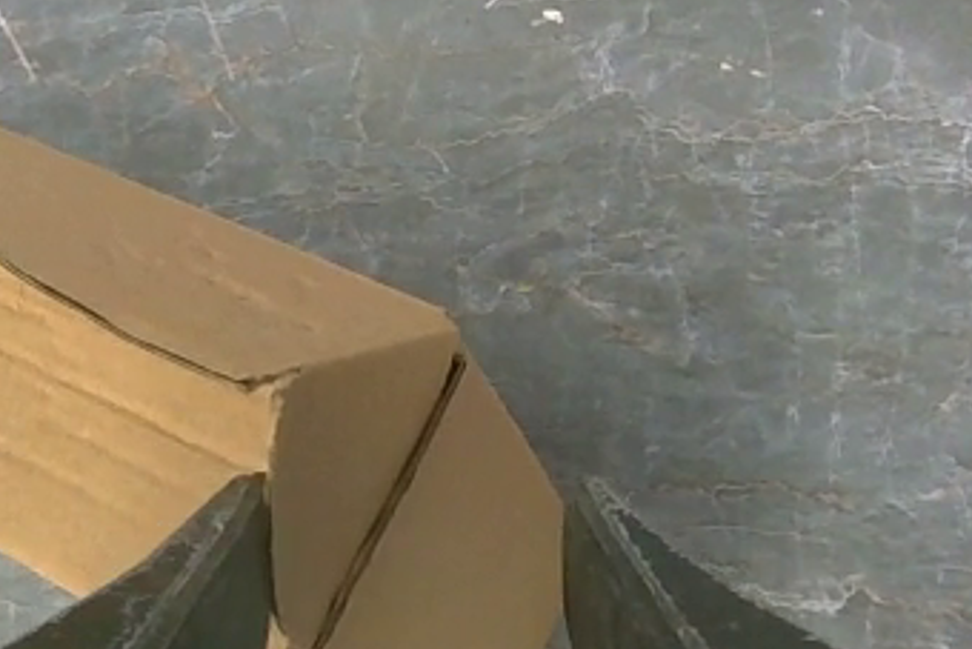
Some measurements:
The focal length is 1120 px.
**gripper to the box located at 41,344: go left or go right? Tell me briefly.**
Left, that's it.

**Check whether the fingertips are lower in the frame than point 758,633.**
No.

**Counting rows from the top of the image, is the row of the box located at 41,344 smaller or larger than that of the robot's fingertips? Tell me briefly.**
The row number is smaller for the box located at 41,344.

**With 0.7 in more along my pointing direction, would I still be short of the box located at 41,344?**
yes

